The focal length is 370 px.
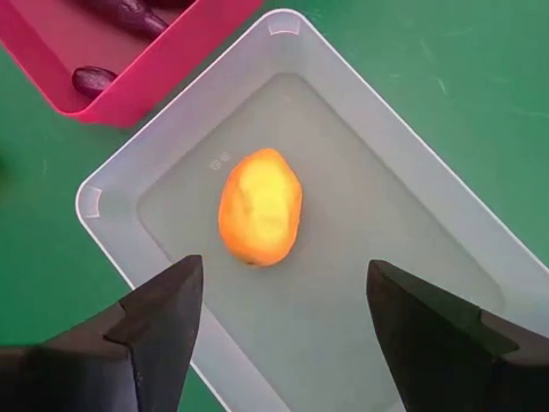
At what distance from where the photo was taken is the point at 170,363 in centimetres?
7.5

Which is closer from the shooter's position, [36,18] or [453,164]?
[453,164]

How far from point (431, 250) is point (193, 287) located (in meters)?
0.220

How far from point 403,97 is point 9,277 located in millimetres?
349

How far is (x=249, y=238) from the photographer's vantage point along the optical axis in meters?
0.227

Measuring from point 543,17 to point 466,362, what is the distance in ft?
1.011

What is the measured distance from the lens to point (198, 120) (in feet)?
0.856

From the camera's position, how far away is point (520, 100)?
0.272 metres

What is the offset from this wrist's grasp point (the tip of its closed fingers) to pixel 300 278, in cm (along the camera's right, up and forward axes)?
(1.4, -3.4, 16.6)

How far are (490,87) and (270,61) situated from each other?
0.160 m

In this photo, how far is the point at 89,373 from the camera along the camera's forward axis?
0.143 feet

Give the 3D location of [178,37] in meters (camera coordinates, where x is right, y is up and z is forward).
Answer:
(-0.063, 0.112, 0.241)

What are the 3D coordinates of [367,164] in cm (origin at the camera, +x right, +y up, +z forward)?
(6.8, 3.1, 27.6)

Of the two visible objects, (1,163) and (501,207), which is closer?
(501,207)

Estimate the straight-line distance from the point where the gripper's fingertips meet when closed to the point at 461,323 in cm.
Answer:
5.0

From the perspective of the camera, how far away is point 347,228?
0.901 ft

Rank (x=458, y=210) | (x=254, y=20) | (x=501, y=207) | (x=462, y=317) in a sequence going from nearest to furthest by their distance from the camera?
(x=462, y=317)
(x=458, y=210)
(x=501, y=207)
(x=254, y=20)

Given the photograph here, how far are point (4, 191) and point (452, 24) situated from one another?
0.384 meters

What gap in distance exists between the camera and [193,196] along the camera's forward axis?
286 mm

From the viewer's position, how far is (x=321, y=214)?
277mm

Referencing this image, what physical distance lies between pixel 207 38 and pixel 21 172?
195 millimetres

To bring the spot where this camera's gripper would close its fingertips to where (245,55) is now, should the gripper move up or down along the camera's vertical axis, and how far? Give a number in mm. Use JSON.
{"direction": "up", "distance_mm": 116}

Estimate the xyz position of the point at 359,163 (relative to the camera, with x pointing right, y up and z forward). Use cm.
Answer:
(6.2, 3.2, 27.7)

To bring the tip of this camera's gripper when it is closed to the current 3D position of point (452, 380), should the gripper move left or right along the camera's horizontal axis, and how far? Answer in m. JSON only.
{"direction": "right", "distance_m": 0.028}

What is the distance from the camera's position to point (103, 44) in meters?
0.303

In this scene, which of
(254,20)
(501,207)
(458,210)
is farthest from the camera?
(254,20)

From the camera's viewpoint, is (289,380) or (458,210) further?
(289,380)
